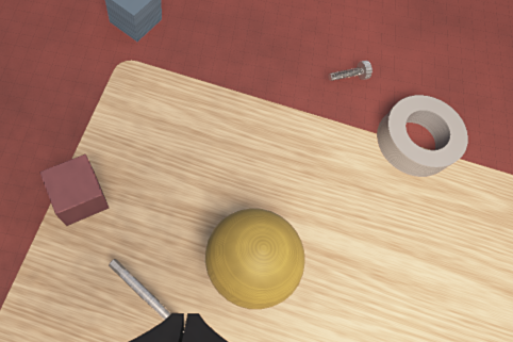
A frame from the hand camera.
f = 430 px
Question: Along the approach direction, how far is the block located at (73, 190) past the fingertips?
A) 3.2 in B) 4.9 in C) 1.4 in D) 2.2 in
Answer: B)

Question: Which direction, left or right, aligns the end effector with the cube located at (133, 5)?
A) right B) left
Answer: B)

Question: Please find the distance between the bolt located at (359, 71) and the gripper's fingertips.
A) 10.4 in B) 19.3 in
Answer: A)

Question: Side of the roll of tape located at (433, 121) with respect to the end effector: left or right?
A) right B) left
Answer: A)

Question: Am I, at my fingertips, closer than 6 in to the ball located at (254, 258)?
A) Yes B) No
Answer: A)

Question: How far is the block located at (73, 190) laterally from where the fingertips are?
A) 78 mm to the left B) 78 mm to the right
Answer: A)

